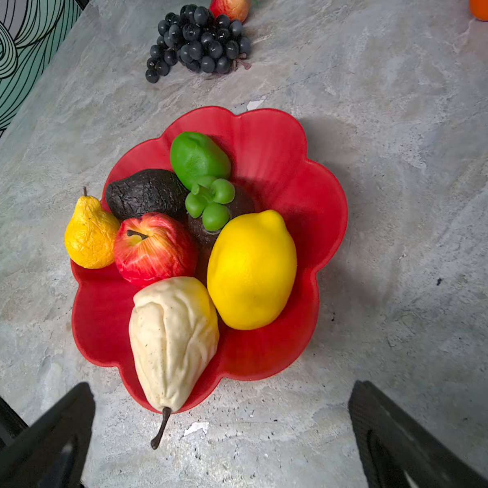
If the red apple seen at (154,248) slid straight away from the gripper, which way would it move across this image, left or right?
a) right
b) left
b

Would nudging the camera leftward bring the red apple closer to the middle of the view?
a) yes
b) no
a

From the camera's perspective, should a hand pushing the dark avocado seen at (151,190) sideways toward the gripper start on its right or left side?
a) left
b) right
a

